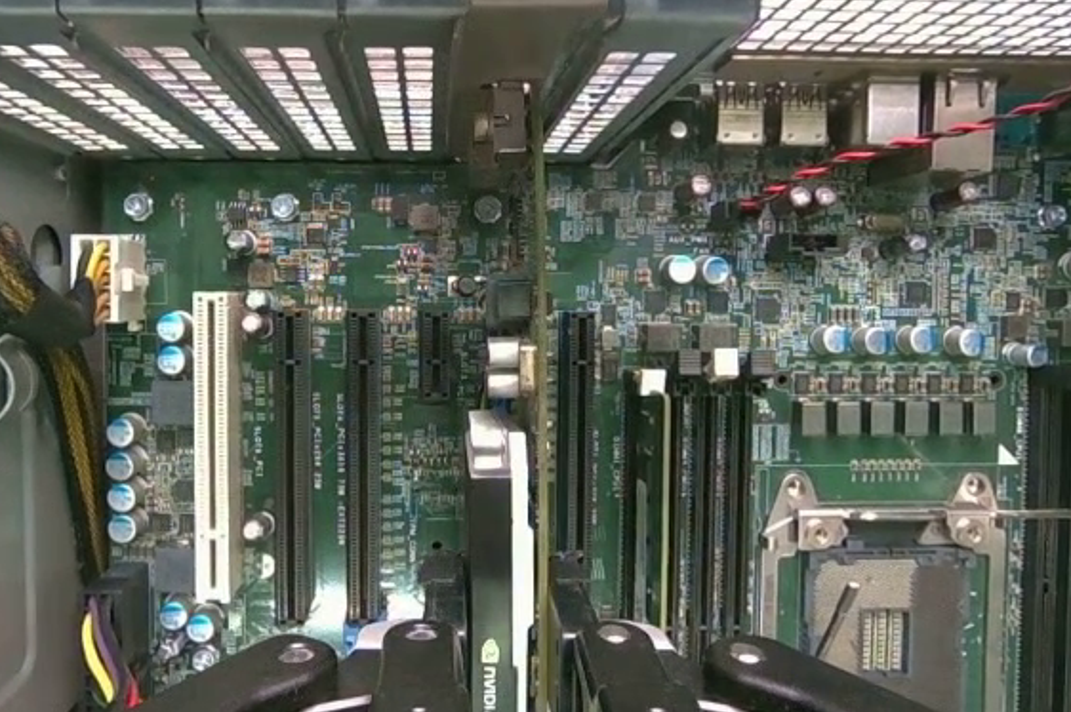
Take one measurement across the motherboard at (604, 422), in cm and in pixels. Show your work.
Physical span ≈ 27.7 cm
Opposite edges: (110, 412), (1026, 432)
Apparent span = √((1026 − 110)² + (432 − 412)²) = 916 px
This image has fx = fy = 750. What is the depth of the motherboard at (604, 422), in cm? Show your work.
Distance from the camera = focal length × physical span ÷ apparent span = 750 × 27.7 ÷ 916 = 22.7 cm
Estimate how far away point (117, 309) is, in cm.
19.7
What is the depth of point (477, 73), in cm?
13.7
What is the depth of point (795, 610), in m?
0.226
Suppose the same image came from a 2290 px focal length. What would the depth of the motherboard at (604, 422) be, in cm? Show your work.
Distance from the camera = focal length × physical span ÷ apparent span = 2290 × 27.7 ÷ 916 = 69.2 cm
